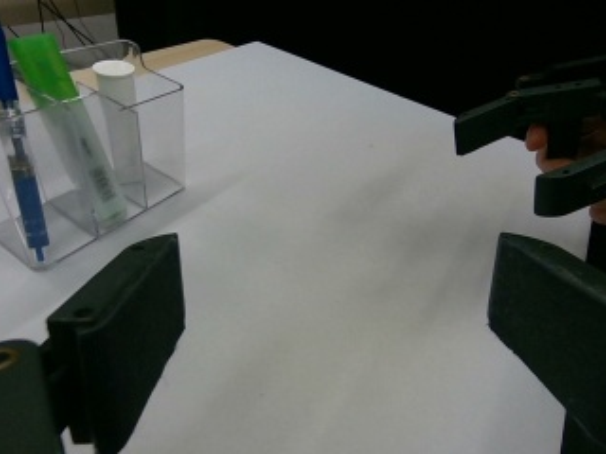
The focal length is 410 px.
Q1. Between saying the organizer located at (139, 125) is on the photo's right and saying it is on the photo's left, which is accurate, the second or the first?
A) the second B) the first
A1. A) the second

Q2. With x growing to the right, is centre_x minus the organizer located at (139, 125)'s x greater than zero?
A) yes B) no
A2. A) yes

